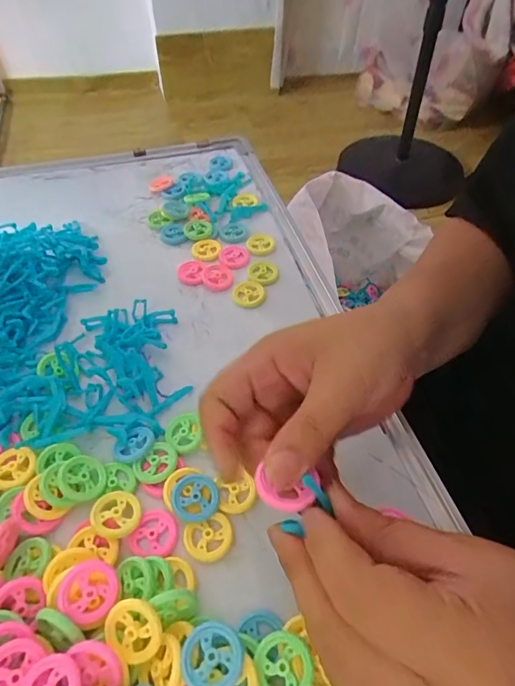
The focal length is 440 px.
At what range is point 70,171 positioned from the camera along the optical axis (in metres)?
0.555

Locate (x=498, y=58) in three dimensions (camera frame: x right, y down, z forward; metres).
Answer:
(0.929, -1.098, 1.688)

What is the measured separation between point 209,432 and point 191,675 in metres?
0.114

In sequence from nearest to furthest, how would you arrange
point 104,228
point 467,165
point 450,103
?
point 104,228
point 450,103
point 467,165

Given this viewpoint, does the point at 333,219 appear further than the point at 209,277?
Yes

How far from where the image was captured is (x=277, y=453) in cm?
19.9

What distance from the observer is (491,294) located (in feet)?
1.039

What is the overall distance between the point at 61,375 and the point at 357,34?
2.291 metres

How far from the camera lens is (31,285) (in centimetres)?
38.0

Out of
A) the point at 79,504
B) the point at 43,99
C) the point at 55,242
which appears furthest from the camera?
the point at 43,99

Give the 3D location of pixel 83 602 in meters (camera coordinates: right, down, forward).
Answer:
(-0.090, 0.135, 0.227)

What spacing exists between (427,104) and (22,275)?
65.56 inches

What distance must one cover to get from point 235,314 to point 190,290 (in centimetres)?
5.6

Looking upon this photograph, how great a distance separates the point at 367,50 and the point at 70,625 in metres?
2.428

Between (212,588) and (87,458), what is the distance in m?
0.113

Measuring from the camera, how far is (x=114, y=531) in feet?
0.852

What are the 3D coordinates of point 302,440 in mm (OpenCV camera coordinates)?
(20, 44, 199)

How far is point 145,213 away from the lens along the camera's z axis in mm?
501

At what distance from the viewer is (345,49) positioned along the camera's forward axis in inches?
78.84

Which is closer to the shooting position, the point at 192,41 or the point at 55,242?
the point at 55,242

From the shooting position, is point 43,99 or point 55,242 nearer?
point 55,242

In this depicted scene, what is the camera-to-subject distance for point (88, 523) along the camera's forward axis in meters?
0.265

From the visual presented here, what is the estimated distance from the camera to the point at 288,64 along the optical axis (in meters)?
1.794
